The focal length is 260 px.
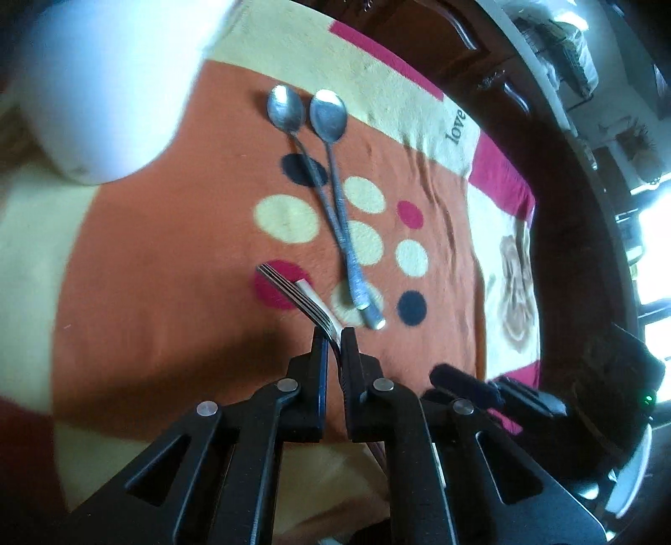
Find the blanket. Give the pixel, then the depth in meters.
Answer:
(168,260), 0.110 meters

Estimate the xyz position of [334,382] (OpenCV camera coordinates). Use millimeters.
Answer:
(2, 62, 139)

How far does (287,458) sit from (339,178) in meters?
0.186

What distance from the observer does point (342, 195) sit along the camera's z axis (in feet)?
0.589

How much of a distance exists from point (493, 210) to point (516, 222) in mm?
89

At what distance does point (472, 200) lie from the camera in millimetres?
298

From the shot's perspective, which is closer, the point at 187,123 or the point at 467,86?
the point at 187,123

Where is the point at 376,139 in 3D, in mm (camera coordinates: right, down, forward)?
(43, -130, 221)

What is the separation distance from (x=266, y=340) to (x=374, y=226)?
0.374 feet

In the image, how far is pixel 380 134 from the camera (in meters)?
0.227

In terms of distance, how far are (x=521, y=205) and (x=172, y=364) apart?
20.84 inches

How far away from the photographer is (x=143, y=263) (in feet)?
0.334

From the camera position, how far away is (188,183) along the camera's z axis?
123mm

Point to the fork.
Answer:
(300, 296)

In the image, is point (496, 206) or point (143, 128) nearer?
point (143, 128)

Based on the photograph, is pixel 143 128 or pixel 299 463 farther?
pixel 299 463

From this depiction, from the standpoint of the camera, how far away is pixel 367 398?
0.075 m

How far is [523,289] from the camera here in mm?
342

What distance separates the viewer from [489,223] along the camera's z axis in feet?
1.044
